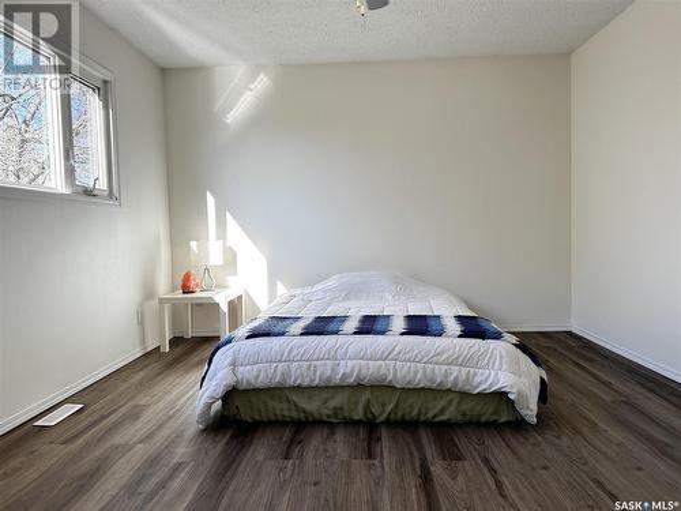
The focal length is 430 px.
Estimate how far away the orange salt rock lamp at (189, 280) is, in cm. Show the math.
Opposite edges: (189, 270), (189, 293)
True size ≈ 21.0 cm
Size in pixels = 293 − 270 = 23 px
Distance from the camera = focal length × true size / size in pixels = 430 × 21.0 / 23 = 392.6 cm
